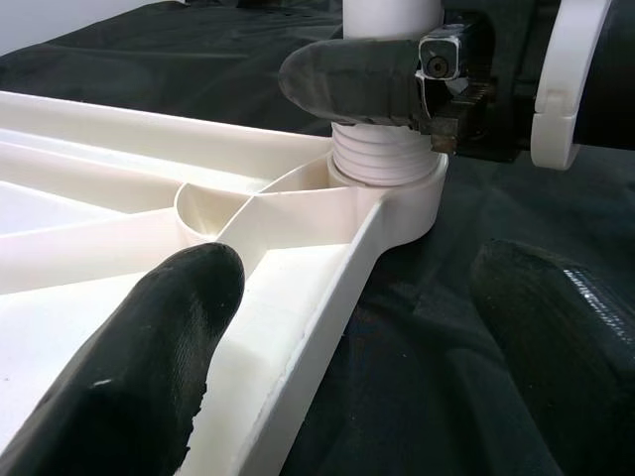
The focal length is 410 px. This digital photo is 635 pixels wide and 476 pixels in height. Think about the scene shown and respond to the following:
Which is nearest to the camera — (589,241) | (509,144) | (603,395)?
(603,395)

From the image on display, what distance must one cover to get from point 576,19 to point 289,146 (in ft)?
0.467

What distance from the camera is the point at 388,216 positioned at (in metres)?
0.194

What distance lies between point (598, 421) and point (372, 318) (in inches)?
4.74

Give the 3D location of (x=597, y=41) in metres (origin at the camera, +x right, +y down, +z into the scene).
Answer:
(0.071, -0.051, 0.103)

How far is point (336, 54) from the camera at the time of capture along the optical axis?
140mm

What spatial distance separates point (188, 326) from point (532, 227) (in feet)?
0.649

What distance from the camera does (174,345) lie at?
0.213 feet

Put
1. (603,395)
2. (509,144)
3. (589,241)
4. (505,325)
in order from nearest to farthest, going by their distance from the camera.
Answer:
(603,395), (505,325), (509,144), (589,241)

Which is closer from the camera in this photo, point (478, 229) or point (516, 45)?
point (516, 45)

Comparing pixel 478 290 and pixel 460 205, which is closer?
pixel 478 290

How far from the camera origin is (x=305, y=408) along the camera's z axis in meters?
0.141

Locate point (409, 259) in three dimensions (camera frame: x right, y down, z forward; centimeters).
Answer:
(4.5, 1.0, 20.3)

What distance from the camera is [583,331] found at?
6.3 cm

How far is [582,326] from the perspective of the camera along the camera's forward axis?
6.4cm

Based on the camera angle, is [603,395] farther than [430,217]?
No

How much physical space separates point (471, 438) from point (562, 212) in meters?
0.142

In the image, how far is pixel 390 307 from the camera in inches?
7.15

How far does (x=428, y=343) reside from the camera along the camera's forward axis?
0.546 feet

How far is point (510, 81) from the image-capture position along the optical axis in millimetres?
115

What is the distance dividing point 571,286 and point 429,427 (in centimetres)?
9.4

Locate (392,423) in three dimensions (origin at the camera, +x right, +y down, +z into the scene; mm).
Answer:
(26, 66, 143)

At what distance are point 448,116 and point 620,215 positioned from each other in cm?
15.1
